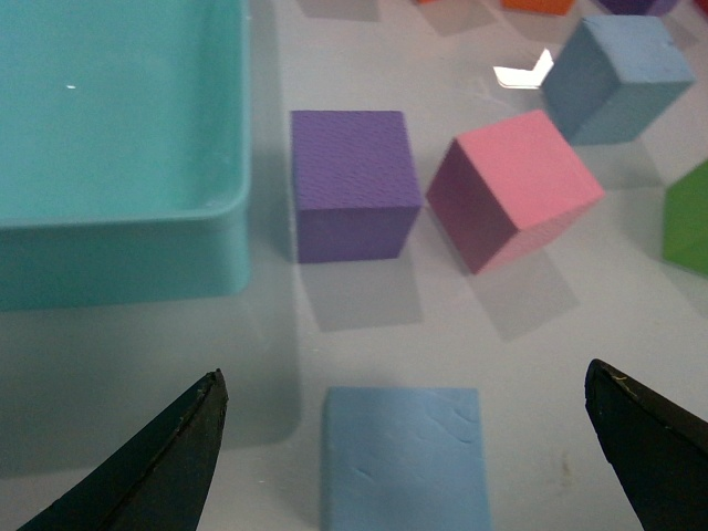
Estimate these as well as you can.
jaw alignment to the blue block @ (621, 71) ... Right by 0.16 meters, up by 0.04 meters
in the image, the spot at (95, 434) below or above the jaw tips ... Below
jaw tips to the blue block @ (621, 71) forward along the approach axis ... 0.22 meters
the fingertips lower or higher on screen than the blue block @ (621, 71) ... Lower
